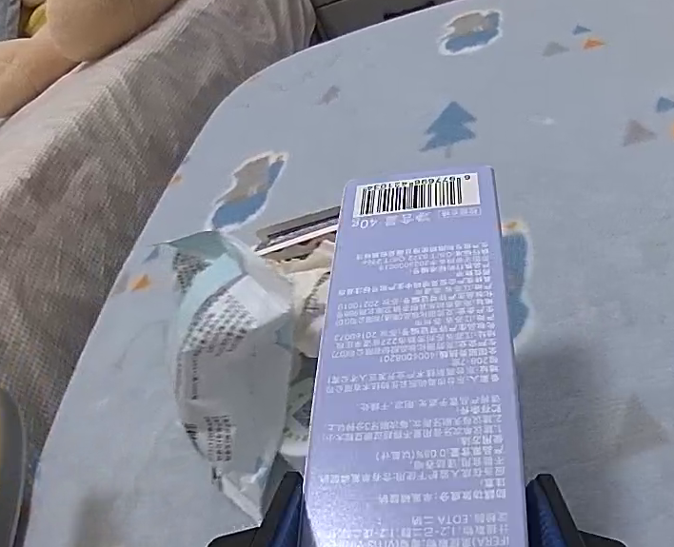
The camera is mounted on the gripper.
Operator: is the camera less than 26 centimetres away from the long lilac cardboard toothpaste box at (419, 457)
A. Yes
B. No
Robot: A.
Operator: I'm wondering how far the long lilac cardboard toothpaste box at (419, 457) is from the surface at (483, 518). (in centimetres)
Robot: 1.8 centimetres.
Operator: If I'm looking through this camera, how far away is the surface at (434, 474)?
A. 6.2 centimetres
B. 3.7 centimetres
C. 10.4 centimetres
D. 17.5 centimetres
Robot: C.
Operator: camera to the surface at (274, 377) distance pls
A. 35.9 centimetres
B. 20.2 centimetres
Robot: B.
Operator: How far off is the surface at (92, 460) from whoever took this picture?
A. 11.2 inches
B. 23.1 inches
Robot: A.
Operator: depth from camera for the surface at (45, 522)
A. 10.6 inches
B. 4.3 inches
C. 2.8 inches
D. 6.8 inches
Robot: A.
